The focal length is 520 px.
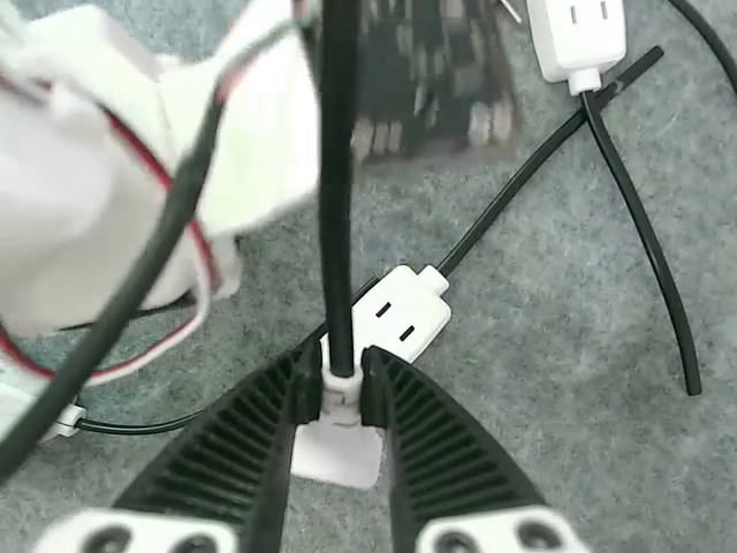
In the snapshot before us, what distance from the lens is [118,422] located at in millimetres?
204

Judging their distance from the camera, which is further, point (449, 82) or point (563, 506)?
point (563, 506)

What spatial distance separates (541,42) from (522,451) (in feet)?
0.53

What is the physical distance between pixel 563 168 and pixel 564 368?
3.17 inches

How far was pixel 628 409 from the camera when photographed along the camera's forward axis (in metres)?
0.21

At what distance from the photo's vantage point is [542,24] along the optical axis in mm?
203

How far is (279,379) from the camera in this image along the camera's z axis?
4.47 inches

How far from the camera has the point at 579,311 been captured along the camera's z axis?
8.24 inches

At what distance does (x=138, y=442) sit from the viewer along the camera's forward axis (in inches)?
8.01

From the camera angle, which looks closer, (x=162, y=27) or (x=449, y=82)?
(x=449, y=82)

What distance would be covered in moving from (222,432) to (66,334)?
0.469 ft

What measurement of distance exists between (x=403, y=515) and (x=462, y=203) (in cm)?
14.6

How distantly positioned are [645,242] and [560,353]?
57 mm

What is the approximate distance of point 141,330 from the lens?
20.5 centimetres

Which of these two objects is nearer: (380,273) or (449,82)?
(449,82)

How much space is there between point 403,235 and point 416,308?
0.03 metres

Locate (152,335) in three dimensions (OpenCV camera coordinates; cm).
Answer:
(-9.0, 2.3, 20.5)

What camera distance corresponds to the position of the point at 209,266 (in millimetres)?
123

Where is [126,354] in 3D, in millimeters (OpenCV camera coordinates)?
(-100, 30, 205)

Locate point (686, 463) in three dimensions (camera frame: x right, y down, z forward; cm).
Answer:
(12.2, 7.4, 20.7)

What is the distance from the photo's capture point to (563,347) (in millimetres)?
208
